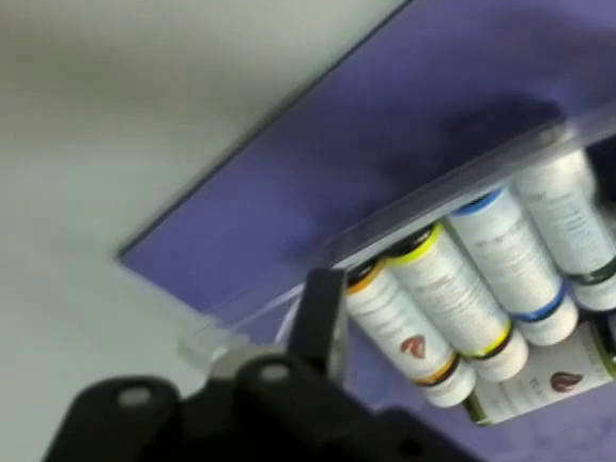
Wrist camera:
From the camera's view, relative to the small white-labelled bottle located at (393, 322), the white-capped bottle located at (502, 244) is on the right.
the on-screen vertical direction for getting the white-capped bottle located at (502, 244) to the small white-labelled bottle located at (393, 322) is down
